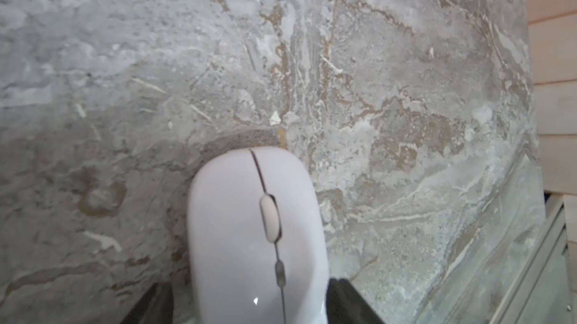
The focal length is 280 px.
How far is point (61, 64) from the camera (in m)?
0.084
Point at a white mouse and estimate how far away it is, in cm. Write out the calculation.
Position in the image: (255, 223)
Endpoints: (191, 270), (326, 256)
Apparent span = √((326 − 191)² + (270 − 256)²) = 136 px
Real span ≈ 4.9 cm
Depth = focal length × real span / apparent span = 280 × 4.9 / 136 = 10.1 cm
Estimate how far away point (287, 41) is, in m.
0.128
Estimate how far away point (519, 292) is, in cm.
29.4
